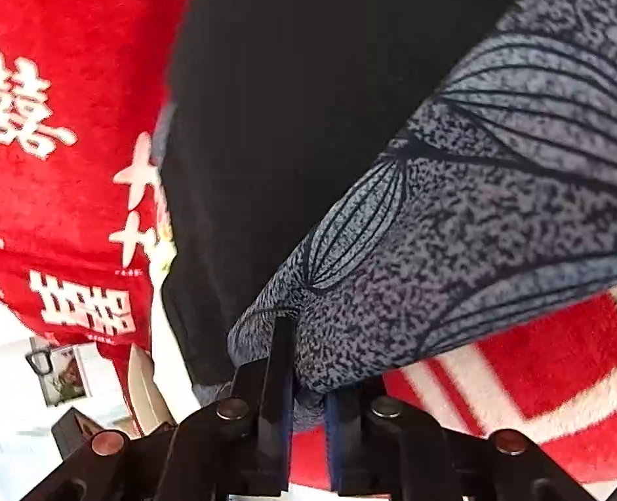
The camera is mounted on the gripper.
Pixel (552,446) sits 0.4 ft from the camera.
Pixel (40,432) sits 8.6 ft from the camera.
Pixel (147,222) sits 2.5 ft from the camera.
